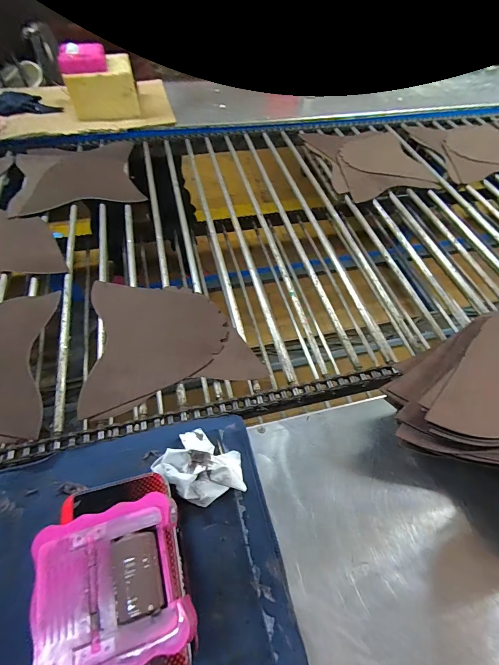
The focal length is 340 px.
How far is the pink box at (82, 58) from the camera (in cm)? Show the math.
Edge pixels: (57, 59), (105, 57)
True size: about 12.5 cm
Size in the image = sqrt((105 - 57)^2 + (59 - 57)^2) = 48 px
Depth = focal length * true size / size in the image = 340 * 12.5 / 48 = 88.5 cm
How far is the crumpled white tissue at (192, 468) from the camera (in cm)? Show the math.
Edge pixels: (180, 434), (243, 491)
True size: about 10.4 cm
Size in the image = sqrt((243 - 180)^2 + (491 - 434)^2) = 85 px
Depth = focal length * true size / size in the image = 340 * 10.4 / 85 = 41.6 cm
